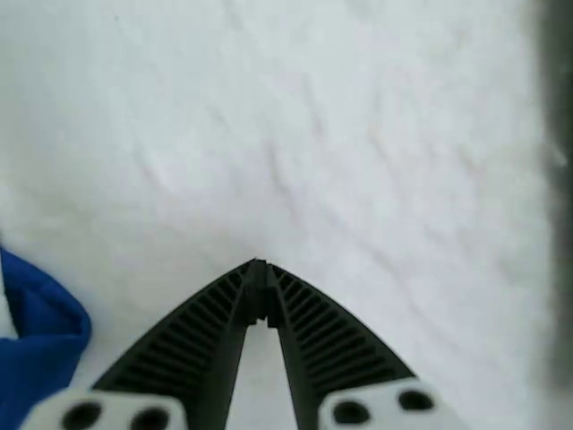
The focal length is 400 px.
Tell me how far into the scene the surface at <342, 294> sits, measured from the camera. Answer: Approximately 12.6cm.
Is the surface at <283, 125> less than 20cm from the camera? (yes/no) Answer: yes
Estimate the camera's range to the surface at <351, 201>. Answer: About 12.1cm from the camera.
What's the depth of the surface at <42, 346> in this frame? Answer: That's 11.9cm.
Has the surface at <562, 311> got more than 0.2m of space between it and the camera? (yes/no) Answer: no
